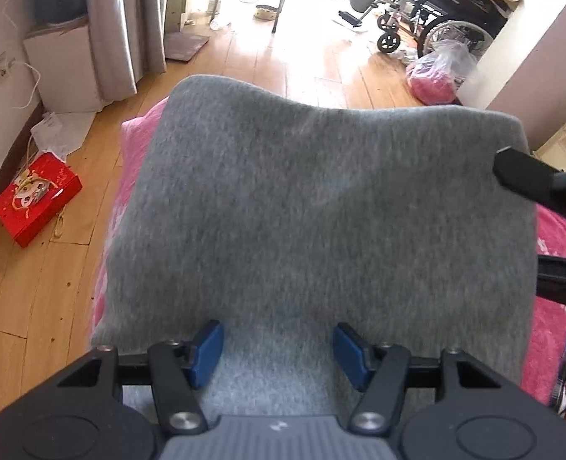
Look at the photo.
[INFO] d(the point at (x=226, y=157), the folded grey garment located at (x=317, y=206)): 0.053m
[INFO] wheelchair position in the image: (x=451, y=18)
